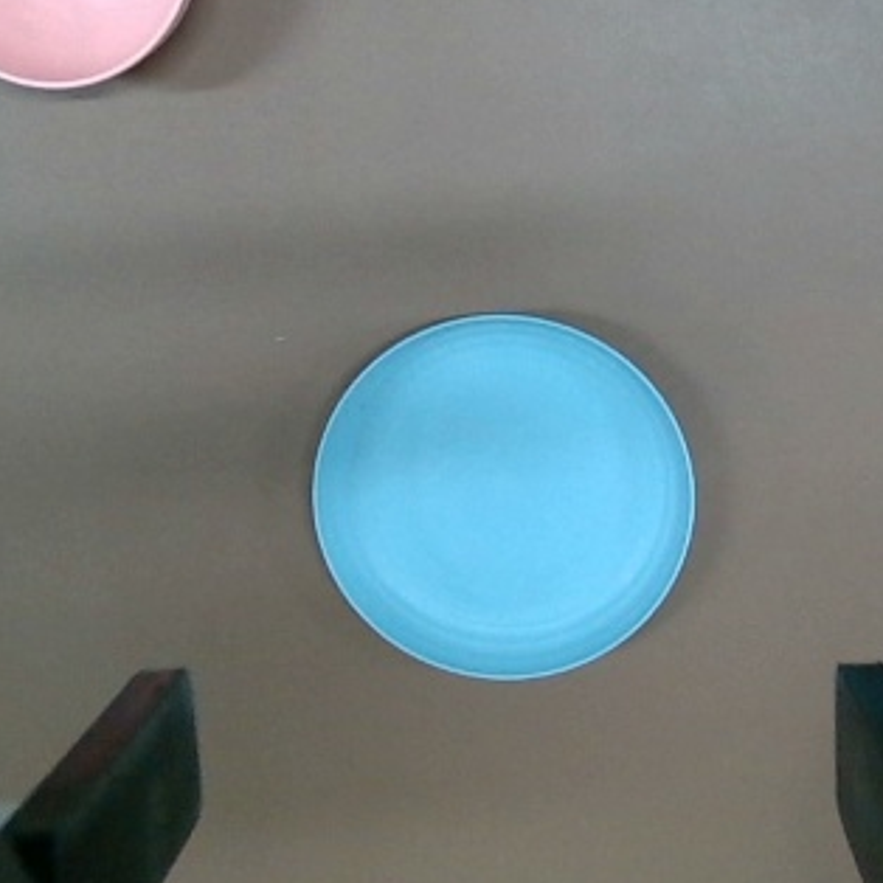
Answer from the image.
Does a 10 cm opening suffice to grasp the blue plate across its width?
nope
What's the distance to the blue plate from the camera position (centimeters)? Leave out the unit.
59.0
